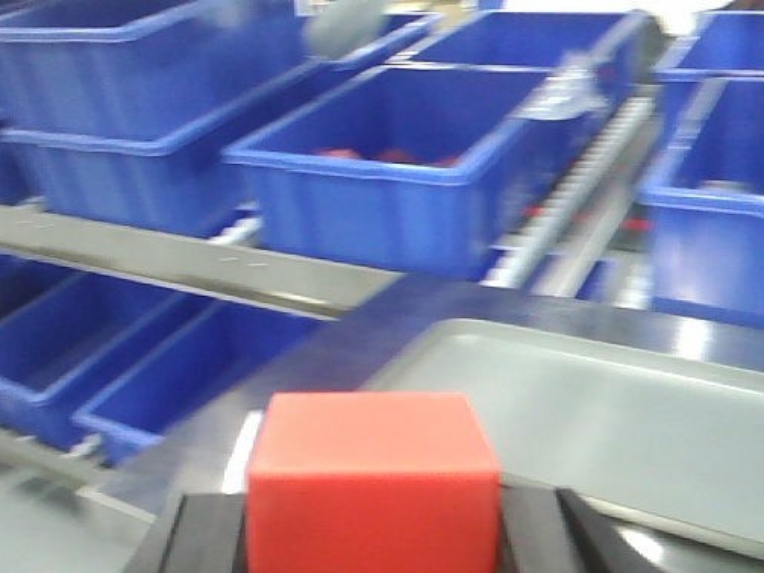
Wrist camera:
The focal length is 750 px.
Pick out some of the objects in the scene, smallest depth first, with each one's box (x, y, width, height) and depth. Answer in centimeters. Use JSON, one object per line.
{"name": "blue plastic bin", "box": [226, 67, 362, 212], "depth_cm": 89.5}
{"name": "blue plastic bin", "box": [0, 86, 296, 150], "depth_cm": 113.3}
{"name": "blue plastic bin", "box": [394, 11, 255, 98], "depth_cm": 131.8}
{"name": "blue plastic bin", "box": [74, 303, 244, 162], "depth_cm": 173.8}

